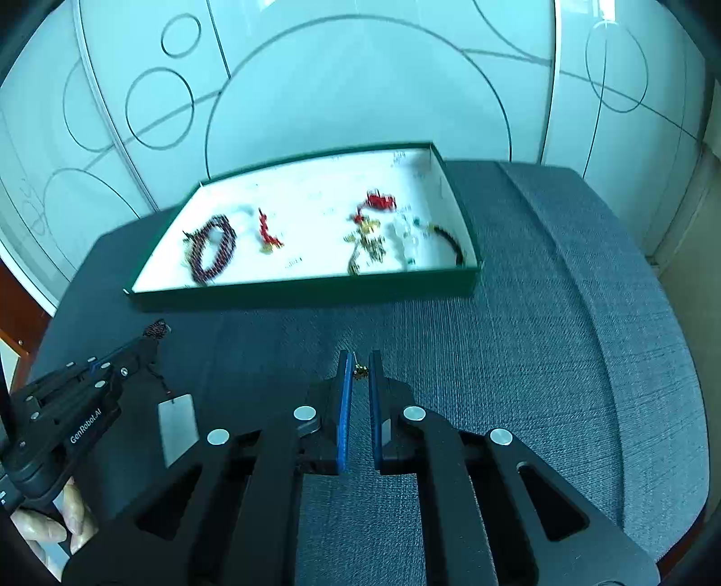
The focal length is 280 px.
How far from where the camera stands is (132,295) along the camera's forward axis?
0.208 metres

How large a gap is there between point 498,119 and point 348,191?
25.7cm

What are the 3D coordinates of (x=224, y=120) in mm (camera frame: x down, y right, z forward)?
(-255, -202, 317)

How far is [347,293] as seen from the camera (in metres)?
0.194

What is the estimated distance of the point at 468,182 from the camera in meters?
0.294

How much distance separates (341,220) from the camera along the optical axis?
10.66 inches

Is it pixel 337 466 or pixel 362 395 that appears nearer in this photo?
pixel 337 466

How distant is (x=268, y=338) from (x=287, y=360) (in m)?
0.026

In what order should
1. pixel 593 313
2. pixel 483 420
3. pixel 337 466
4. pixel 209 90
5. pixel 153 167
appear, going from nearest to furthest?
pixel 337 466 → pixel 483 420 → pixel 593 313 → pixel 209 90 → pixel 153 167

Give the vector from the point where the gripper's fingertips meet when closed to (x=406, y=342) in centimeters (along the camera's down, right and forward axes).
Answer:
(-0.2, 2.9, 5.3)

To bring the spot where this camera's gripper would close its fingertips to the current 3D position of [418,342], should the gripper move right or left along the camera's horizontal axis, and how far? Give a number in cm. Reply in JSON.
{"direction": "right", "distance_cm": 3.8}

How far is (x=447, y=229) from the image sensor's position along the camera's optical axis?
0.789 feet

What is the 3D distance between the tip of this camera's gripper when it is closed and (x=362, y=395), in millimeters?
44

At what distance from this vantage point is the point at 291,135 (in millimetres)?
347

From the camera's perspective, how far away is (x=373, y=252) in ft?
0.776

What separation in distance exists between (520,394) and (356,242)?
0.183 m

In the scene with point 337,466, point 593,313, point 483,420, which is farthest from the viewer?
point 593,313

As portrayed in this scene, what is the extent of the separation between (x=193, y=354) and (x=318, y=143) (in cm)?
32.2

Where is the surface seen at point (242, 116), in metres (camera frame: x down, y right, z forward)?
(-0.254, -0.171, 0.316)

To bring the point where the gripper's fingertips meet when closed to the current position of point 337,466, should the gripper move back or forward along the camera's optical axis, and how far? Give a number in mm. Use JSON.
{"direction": "back", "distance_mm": 66}

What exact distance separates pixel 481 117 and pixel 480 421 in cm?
38.4

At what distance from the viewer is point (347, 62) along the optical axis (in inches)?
10.41

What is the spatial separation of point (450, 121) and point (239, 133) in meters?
0.309

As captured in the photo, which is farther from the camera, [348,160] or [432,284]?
[348,160]

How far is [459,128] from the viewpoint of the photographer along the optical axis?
332mm

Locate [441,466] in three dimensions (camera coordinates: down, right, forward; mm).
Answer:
(42, 20, 55)

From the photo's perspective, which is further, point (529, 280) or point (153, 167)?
point (153, 167)
